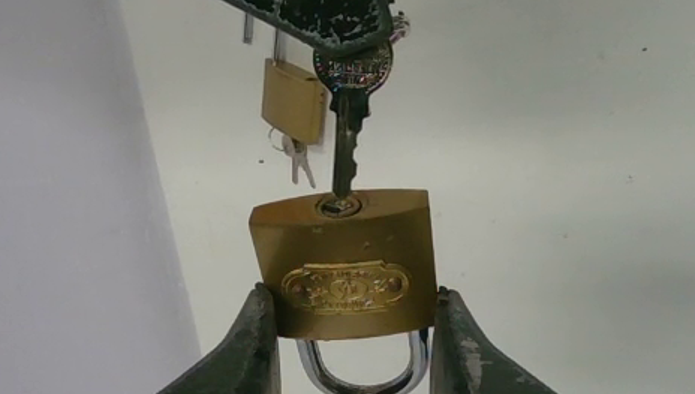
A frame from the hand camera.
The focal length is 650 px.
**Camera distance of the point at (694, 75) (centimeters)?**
Estimated at 29.6 centimeters.

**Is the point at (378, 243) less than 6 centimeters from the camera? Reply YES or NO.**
NO.

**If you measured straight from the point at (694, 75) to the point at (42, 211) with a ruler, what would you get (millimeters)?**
About 639 millimeters, straight-line.

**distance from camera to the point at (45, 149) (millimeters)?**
It's 707 millimeters away.

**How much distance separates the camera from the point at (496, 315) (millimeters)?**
It's roughly 420 millimeters from the lens.

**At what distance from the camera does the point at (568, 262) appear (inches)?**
That's 14.6 inches.

